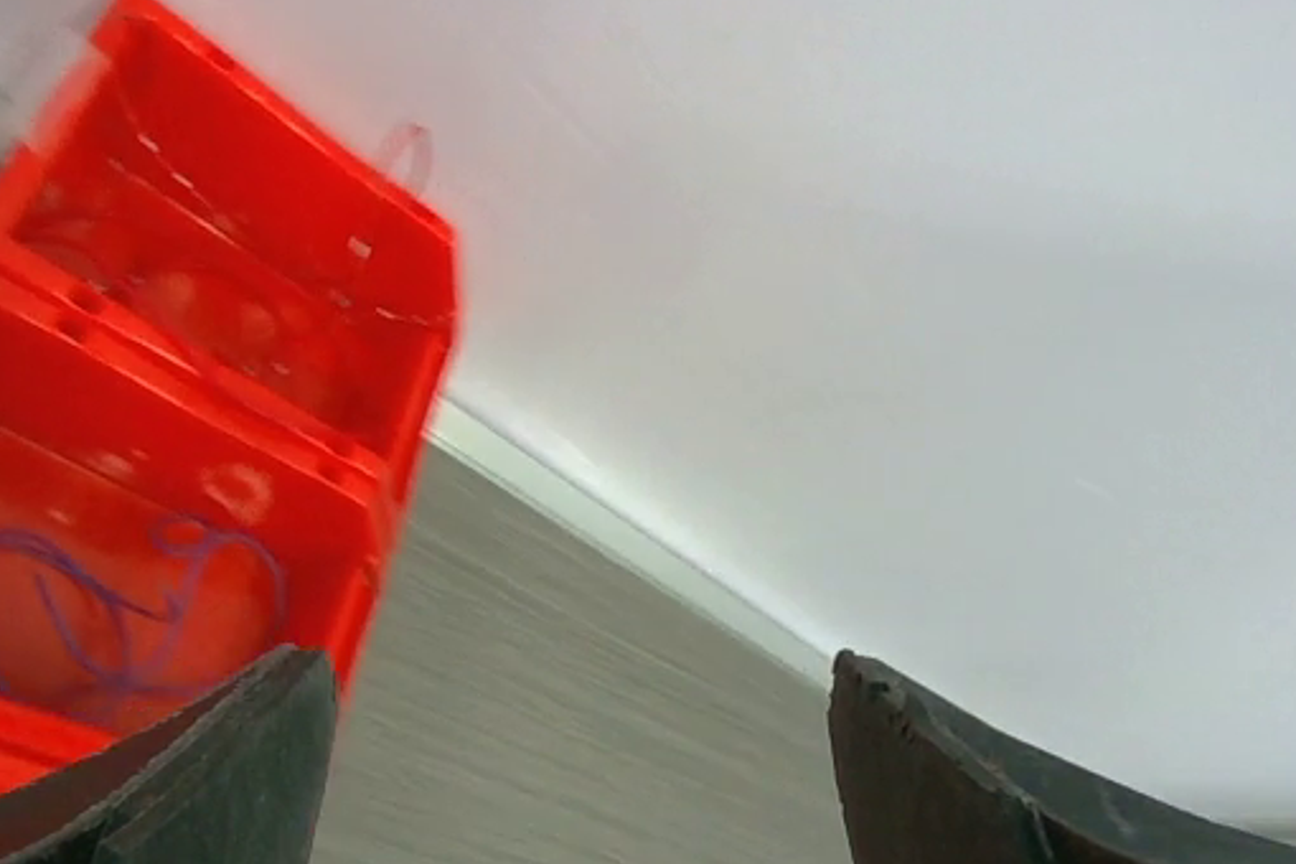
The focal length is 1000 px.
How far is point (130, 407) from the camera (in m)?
0.312
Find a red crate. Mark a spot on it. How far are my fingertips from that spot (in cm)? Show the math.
Where the fingertips would meet: pixel (579, 677), depth: about 14.9 cm
Red crate: pixel (174, 204), depth: about 39.8 cm
Forward = object depth - fingertip depth = 39.8 - 14.9 = 24.9 cm
Right of the fingertips: about -16.9 cm
Down from the fingertips: about -15.9 cm
Straight-line distance = sqrt(forward^2 + right^2 + down^2) = sqrt(24.9^2 + (-16.9)^2 + (-15.9)^2) = 34.0 cm
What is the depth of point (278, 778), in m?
0.123
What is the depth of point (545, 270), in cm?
41.8
